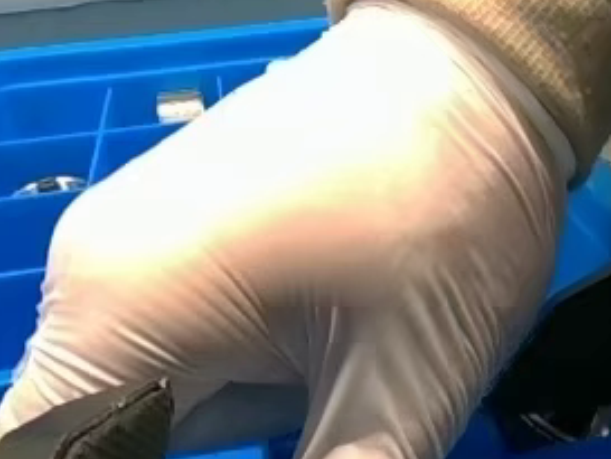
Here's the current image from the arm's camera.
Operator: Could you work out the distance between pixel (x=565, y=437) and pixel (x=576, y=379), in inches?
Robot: 0.5 inches
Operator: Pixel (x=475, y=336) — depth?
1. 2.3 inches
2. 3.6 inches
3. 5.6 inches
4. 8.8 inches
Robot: 3
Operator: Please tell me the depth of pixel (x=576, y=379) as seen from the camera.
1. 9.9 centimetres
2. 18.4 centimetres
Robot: 2
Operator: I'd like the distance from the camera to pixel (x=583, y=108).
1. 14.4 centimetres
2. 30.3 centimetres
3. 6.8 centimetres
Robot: 1
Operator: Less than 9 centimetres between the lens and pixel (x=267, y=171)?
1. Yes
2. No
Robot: 2
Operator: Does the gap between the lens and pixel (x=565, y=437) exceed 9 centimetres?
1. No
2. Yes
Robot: 2
